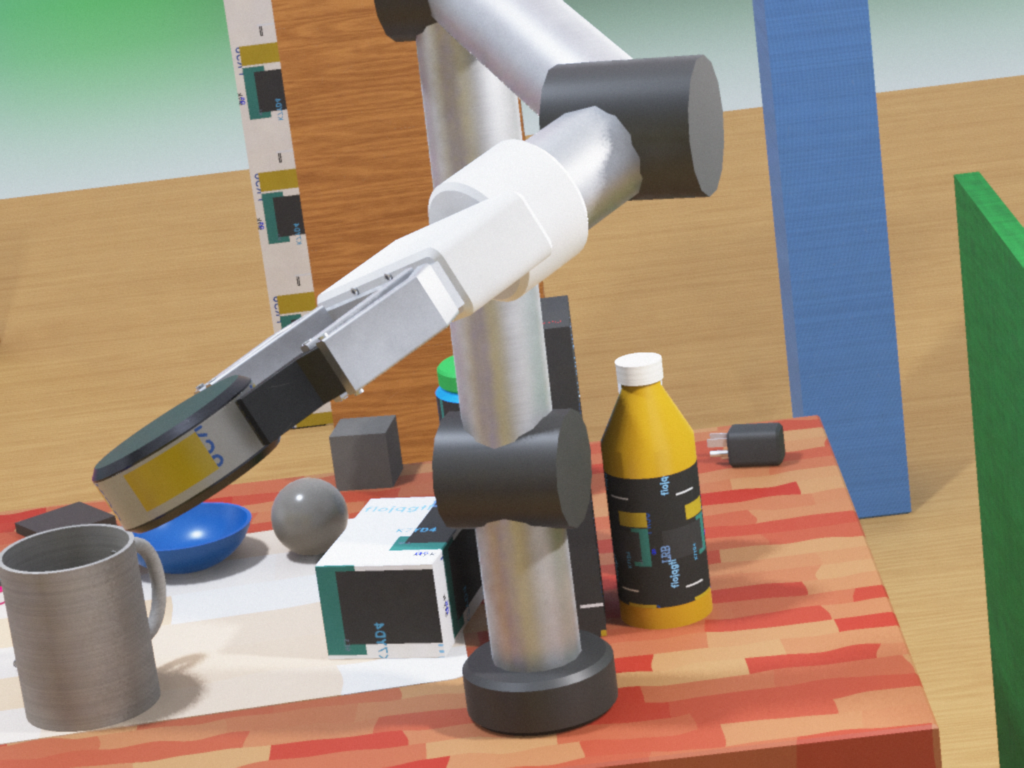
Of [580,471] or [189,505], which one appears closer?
[189,505]

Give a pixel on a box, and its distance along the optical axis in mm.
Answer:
[398, 583], 1800 mm

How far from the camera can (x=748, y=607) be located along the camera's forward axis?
183.1 centimetres

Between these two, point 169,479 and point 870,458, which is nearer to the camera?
point 169,479

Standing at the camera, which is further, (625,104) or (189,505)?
(625,104)

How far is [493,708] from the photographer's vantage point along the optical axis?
1.675 m

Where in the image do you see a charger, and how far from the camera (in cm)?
(750, 444), 209.2 cm

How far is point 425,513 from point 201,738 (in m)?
0.243

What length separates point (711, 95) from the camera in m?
1.413

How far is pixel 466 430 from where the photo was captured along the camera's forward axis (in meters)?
1.652

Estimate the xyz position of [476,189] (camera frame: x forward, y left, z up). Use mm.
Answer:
(1331, 17, 94)

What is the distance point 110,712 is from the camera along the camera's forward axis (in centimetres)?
176.6

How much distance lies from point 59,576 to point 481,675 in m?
0.276

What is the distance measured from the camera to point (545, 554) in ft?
5.451

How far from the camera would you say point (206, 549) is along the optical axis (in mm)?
1998

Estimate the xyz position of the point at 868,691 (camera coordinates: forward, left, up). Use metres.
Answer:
(1.678, -0.216, -0.186)

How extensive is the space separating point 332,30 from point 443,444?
1.756 meters

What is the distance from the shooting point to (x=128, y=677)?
1770 millimetres

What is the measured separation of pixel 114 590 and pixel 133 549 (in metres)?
0.033
